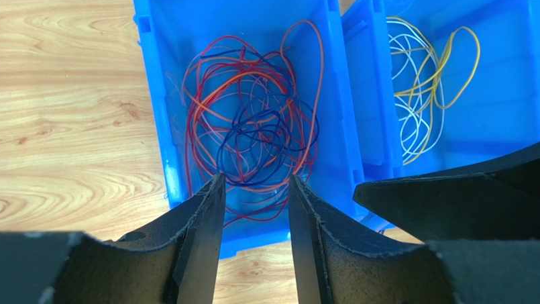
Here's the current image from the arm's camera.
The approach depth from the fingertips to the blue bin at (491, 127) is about 0.12 metres.
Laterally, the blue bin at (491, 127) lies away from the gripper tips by 0.24 metres to the right.
